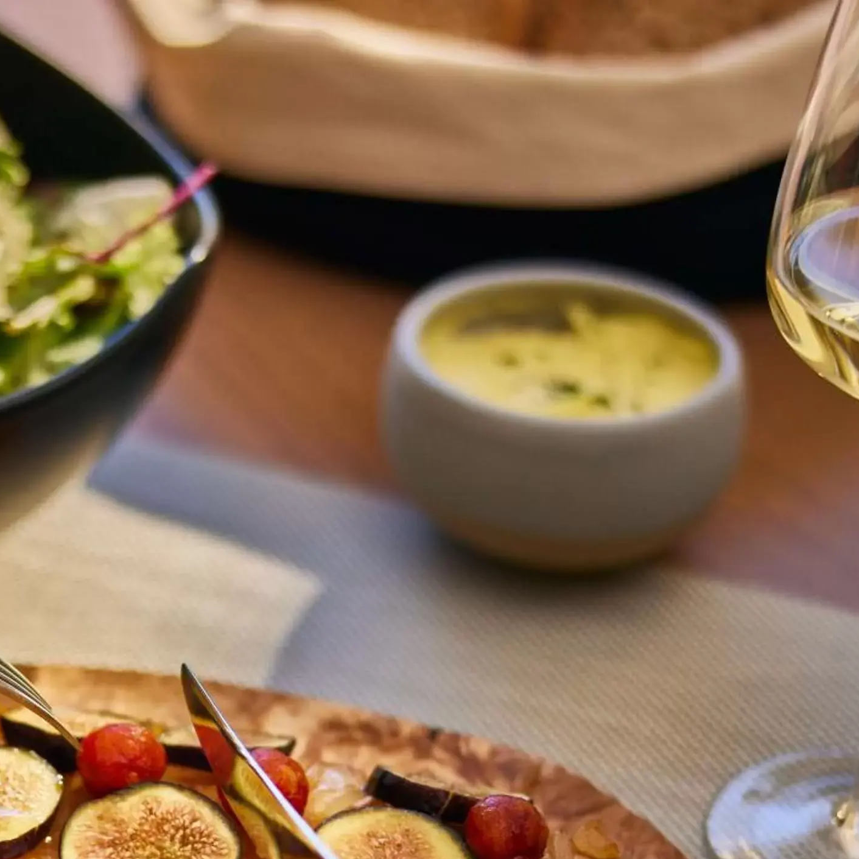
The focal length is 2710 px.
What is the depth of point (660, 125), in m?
0.924
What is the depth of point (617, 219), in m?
0.951
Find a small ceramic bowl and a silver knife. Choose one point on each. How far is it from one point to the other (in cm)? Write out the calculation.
Small ceramic bowl: at (551, 455), depth ~ 79.7 cm
Silver knife: at (290, 827), depth ~ 65.6 cm
Offset across the image ~ 13.0 cm
Depth offset = 79.7 - 65.6 = 14.1 cm
Straight-line distance = sqrt(offset across the image**2 + depth offset**2) = sqrt(13.0**2 + 14.1**2) = 19.2 cm
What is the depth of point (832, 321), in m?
0.665
